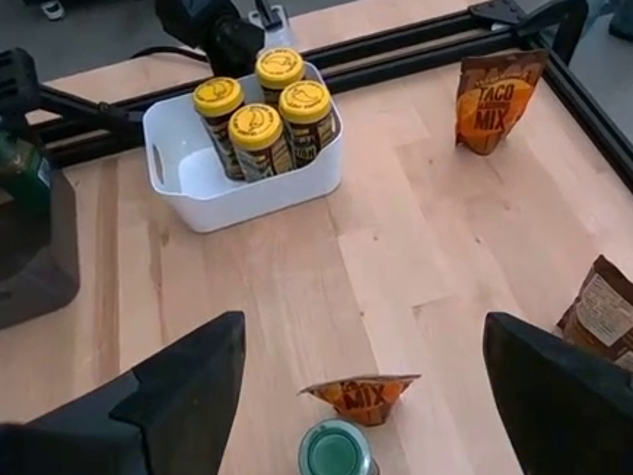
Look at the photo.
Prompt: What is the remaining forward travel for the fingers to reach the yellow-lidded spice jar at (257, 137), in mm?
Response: approx. 342 millimeters

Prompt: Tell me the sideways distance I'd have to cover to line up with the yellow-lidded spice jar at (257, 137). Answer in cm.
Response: 6.8 centimeters left

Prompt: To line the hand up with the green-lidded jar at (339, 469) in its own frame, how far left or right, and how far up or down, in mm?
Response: 1 millimeter right, 168 millimeters down

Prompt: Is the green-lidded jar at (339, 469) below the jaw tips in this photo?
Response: yes

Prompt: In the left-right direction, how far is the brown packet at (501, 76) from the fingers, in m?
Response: 0.161 meters right

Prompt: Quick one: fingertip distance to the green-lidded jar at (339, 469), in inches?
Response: approx. 8.1 inches

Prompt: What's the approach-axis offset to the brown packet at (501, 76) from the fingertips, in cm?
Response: approx. 38.1 centimeters

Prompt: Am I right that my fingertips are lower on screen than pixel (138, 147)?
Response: yes

